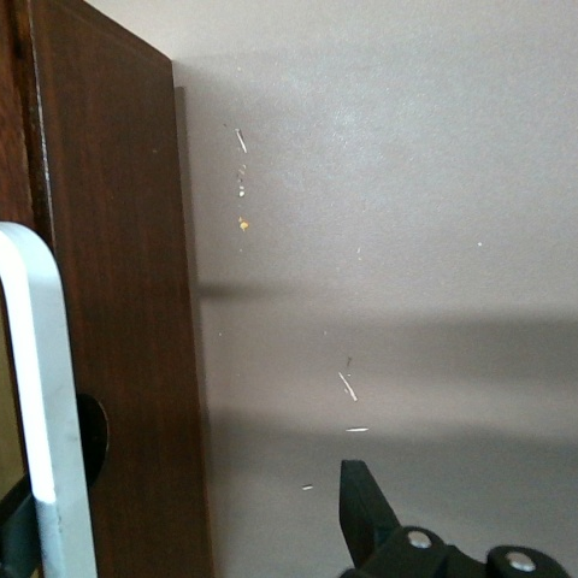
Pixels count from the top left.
camera to the white handle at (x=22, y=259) distance pls
Round it.
5 in
To aim at the white handle, where should the TCP go, across and up or down? Round it.
left: 2 in, up: 3 in
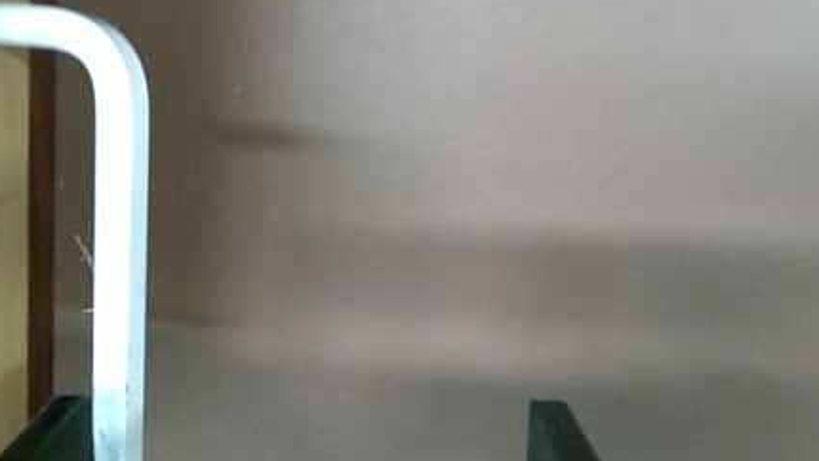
camera to the white bar handle distance pls
Round it.
6 in
To aim at the white bar handle, where should the TCP go, across and up or down? Round it.
left: 2 in, up: 3 in
